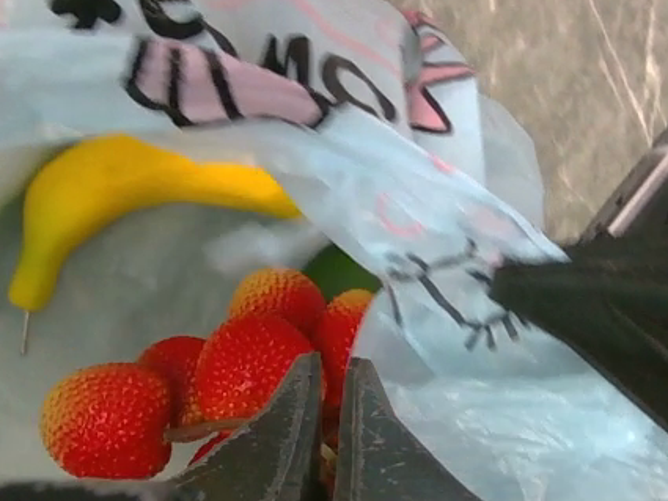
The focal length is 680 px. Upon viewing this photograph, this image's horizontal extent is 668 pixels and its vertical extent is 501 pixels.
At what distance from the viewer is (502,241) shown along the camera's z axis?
0.177 meters

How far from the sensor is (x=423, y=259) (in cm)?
18.1

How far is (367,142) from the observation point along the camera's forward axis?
16.0 cm

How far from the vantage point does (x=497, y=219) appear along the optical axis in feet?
0.567

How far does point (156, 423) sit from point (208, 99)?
0.289 feet

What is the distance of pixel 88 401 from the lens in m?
0.180

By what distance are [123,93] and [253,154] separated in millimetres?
31

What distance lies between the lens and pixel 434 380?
0.193 meters

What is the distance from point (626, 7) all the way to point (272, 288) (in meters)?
0.362

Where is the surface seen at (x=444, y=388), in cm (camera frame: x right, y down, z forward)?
(3.1, 3.9, 18.8)

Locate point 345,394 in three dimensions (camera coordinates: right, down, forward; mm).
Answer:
(2, 25, 116)

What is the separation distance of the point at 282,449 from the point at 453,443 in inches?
4.02

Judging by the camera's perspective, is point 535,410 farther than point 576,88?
No

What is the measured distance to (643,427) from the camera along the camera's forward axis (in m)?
0.186

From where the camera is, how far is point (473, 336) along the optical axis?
7.67 inches

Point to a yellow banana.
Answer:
(129, 186)

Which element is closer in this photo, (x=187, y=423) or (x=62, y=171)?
(x=187, y=423)

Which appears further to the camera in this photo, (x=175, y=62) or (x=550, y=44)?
(x=550, y=44)
